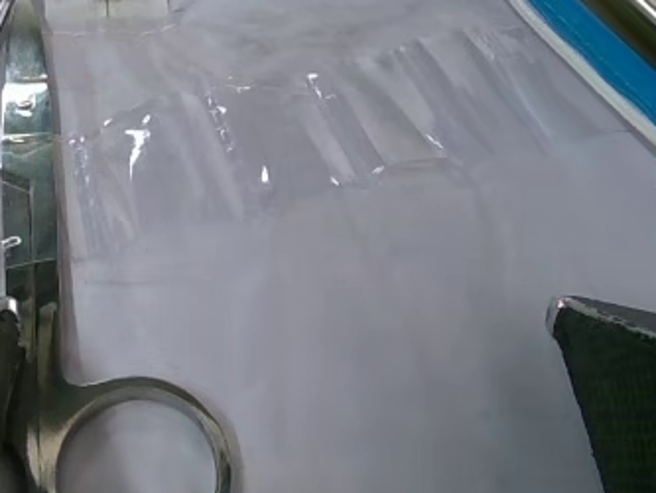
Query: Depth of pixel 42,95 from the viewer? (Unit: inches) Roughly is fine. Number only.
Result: 5
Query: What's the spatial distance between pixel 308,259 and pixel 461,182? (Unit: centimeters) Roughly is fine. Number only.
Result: 3
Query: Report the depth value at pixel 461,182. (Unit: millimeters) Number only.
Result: 125
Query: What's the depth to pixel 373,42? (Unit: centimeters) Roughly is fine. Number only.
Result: 15
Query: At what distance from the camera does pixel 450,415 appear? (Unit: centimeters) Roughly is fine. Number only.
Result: 10
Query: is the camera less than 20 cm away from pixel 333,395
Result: Yes.
